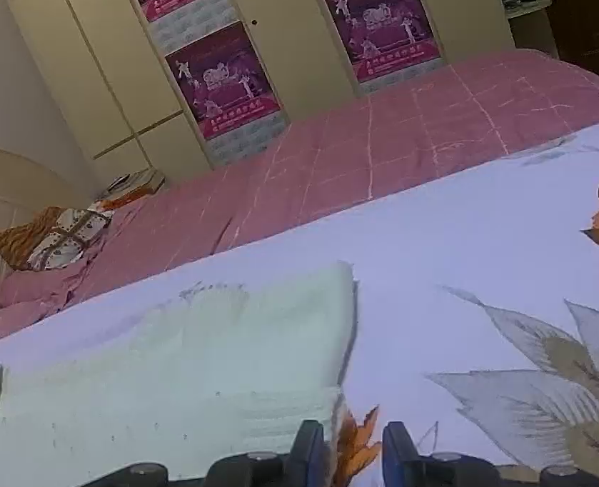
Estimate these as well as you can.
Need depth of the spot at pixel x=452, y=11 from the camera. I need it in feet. Along the camera's viewing axis, the spot at pixel x=452, y=11 is 7.1 ft out.
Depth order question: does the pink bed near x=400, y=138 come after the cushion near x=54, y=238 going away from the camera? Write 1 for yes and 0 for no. 0
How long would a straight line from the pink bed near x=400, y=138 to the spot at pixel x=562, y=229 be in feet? The real-world distance between the pink bed near x=400, y=138 and the spot at pixel x=562, y=229 is approximately 3.6 ft.
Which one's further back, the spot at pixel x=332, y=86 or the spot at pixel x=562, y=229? Between the spot at pixel x=332, y=86 and the spot at pixel x=562, y=229, the greater distance from the camera belongs to the spot at pixel x=332, y=86.
